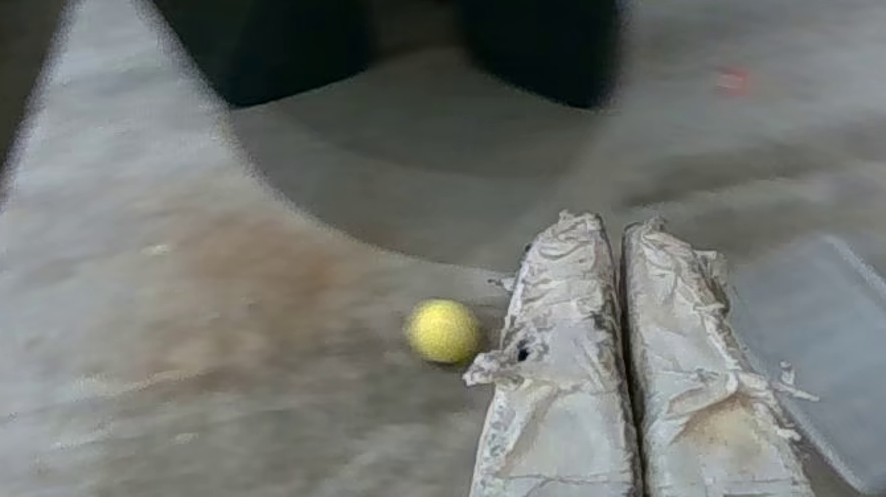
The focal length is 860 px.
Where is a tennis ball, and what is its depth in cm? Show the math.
Pixel: (442, 329)
Edge pixels: (406, 332), (480, 332)
Apparent span = 480 - 406 = 74 px
Real span ≈ 7.8 cm
Distance from the camera = focal length × real span / apparent span = 860 × 7.8 / 74 = 90.6 cm
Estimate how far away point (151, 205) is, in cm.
112.6
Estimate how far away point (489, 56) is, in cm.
120.3
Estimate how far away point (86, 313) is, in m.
1.015
